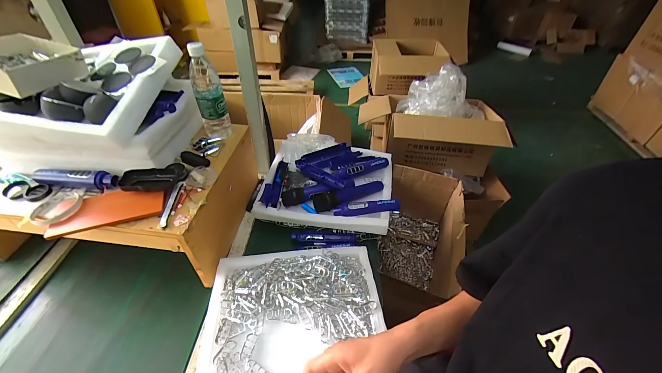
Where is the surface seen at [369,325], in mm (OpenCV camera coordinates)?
(77, 278, 576)

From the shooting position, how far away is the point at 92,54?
28.54 inches

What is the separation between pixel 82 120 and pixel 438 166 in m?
1.44

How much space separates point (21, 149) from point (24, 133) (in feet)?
0.26

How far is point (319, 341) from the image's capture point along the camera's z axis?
564 millimetres

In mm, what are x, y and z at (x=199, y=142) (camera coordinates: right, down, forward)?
(-330, -110, 729)

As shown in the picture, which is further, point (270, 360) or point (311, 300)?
point (311, 300)

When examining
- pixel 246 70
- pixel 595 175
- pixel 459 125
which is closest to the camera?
pixel 595 175

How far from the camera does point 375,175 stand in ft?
2.76

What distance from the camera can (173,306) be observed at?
649 millimetres

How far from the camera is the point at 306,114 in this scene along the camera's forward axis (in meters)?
1.47

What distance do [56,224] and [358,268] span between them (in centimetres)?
59.7

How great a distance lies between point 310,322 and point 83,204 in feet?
1.70

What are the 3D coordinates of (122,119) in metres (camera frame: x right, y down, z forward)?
(-0.385, -0.123, 0.533)

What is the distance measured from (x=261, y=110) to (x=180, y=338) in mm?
607

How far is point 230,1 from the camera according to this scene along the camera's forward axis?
0.69 meters

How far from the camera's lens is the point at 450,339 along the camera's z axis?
0.38 m

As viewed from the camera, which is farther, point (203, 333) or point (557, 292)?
point (203, 333)

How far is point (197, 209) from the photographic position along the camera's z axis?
0.58 meters

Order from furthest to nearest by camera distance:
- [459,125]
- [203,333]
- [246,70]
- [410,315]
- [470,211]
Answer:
[470,211] > [459,125] > [410,315] > [246,70] > [203,333]

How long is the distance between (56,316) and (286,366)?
50.8 cm

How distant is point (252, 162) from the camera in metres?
0.88
